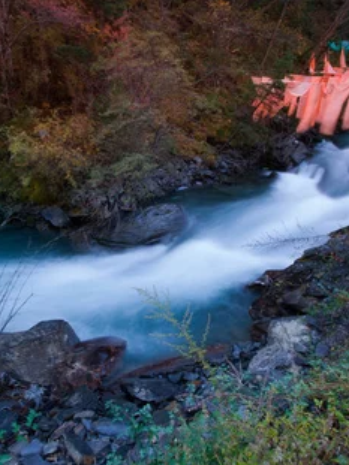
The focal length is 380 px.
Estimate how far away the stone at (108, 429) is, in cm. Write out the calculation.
Endpoints: (91, 425), (130, 433)
True size ≈ 34.1 cm
Apparent size = √((130 − 91)² + (433 − 425)²) = 40 px
Distance = focal length × true size ÷ apparent size = 380 × 34.1 ÷ 40 = 323.9 cm
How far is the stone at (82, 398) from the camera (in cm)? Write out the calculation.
Endpoints: (64, 401), (100, 401)
True size ≈ 36.2 cm
Apparent size = 100 − 64 = 36 px
Distance = focal length × true size ÷ apparent size = 380 × 36.2 ÷ 36 = 382.1 cm
